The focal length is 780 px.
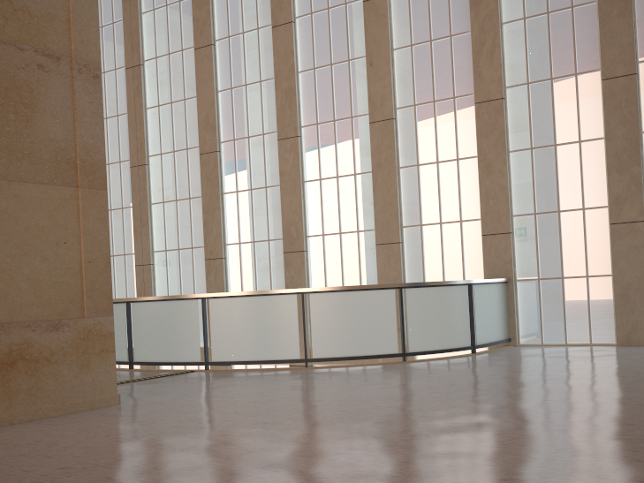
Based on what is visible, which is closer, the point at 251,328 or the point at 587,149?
the point at 251,328

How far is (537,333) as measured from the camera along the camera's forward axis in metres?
19.8

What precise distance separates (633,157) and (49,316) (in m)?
13.6

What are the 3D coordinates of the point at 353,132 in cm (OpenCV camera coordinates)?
(94, -320, 2307)

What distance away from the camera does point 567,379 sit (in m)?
12.8

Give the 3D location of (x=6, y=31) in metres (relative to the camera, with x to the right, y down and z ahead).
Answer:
(-4.61, -3.07, 11.82)

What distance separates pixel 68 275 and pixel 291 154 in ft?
41.5

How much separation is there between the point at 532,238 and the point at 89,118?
38.4ft

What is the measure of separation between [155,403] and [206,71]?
15936mm

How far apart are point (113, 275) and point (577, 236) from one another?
16935 mm

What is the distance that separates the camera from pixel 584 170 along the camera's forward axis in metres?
19.2

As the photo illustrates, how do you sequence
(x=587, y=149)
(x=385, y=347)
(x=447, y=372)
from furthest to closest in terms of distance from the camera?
(x=587, y=149)
(x=385, y=347)
(x=447, y=372)

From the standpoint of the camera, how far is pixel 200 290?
2637 cm

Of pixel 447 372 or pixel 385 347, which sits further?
pixel 385 347

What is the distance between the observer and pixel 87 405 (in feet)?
40.3

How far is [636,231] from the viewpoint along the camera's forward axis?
1835cm

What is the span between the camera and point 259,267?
2497 centimetres

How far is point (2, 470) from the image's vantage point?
8070 mm

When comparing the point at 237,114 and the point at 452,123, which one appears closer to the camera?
the point at 452,123

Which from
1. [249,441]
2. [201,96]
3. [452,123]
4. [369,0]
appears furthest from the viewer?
[201,96]

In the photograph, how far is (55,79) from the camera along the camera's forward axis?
12.4 metres

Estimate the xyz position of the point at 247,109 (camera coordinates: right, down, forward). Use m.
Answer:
(-2.36, -4.19, 25.33)

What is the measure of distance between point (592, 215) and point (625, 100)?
2.84m
